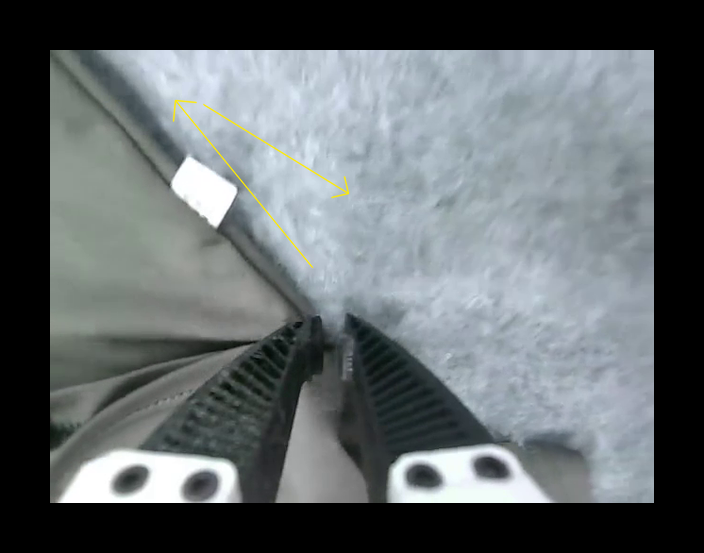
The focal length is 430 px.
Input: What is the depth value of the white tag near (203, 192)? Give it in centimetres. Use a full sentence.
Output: The distance from the camera to the white tag near (203, 192) is 12.1 centimeters.
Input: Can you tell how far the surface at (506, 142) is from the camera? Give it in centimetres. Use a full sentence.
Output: The surface at (506, 142) lies at roughly 11.3 centimeters from the camera.
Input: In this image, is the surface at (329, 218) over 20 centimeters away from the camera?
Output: nope
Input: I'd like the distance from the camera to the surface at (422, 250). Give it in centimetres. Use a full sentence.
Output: The depth at the surface at (422, 250) is 12.8 centimeters.
